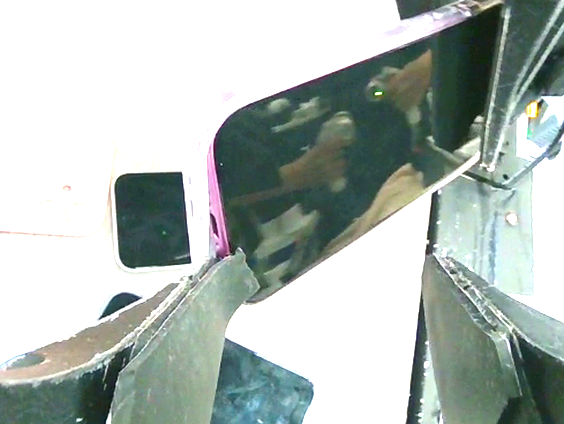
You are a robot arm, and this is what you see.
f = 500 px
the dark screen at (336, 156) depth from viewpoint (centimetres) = 15.8
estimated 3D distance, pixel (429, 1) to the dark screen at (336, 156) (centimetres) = 6.7
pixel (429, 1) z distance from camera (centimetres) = 17.0
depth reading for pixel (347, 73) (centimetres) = 14.2
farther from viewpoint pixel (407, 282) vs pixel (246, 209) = pixel (407, 282)
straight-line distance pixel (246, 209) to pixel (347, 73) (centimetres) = 4.9
